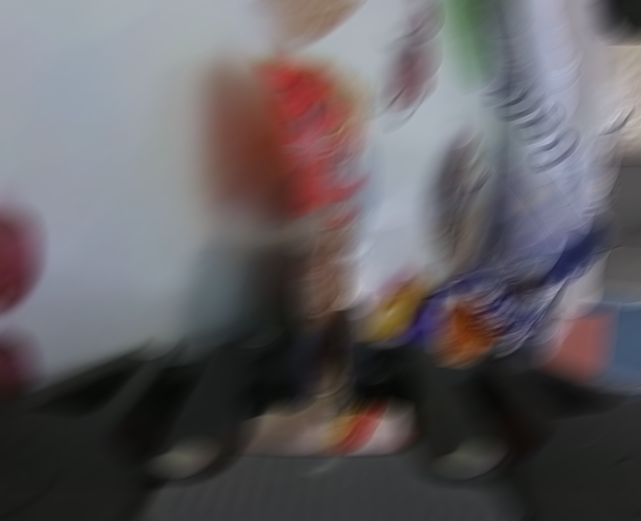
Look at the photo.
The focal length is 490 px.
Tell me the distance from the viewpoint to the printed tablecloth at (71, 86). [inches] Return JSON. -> {"estimate_in": 3.5}
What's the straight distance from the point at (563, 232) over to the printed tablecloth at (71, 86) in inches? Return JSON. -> {"estimate_in": 14.0}
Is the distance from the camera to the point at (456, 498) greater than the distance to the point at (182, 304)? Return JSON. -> {"estimate": false}
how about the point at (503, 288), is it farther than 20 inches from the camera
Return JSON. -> {"estimate": false}
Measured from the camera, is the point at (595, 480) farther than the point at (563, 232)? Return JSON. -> {"estimate": false}
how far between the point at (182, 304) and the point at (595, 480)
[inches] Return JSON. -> {"estimate_in": 4.1}
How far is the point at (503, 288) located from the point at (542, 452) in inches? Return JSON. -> {"estimate_in": 10.8}
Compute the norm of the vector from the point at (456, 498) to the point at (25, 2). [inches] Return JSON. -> {"estimate_in": 4.5}
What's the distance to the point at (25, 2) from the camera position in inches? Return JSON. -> {"estimate_in": 2.9}
